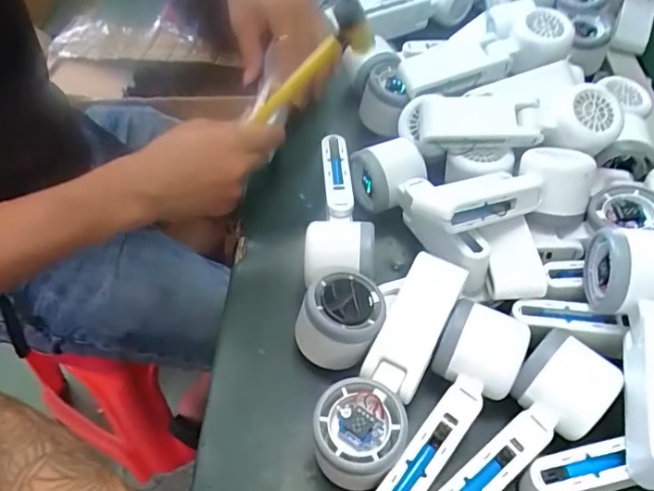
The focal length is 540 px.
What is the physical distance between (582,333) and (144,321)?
1.554 ft

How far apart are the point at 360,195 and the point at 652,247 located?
0.238 metres

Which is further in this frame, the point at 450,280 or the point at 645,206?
the point at 645,206

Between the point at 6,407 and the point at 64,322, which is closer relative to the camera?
the point at 6,407

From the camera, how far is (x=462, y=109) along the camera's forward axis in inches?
19.46

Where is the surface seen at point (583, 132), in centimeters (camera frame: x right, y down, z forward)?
(21.9, -9.7, 46.1)

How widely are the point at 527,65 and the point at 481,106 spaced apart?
0.075 meters

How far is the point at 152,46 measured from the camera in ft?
3.856

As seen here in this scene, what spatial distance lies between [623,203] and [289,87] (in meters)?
0.303

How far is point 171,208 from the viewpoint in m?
0.452

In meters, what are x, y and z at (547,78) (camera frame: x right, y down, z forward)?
(0.204, -0.155, 0.499)

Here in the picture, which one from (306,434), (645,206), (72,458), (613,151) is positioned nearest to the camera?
(72,458)

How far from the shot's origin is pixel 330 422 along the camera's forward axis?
335mm

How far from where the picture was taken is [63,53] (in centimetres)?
109.4

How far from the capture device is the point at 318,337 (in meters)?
0.378

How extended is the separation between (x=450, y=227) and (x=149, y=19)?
102.9 cm

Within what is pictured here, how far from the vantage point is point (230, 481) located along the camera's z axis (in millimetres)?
367

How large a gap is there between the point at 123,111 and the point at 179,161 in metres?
0.452

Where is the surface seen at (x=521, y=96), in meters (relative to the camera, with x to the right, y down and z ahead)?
(0.180, -0.137, 0.497)

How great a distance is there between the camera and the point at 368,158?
482mm

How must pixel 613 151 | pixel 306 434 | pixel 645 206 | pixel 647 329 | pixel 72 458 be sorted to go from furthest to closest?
pixel 613 151
pixel 645 206
pixel 306 434
pixel 647 329
pixel 72 458

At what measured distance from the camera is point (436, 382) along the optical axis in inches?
15.35
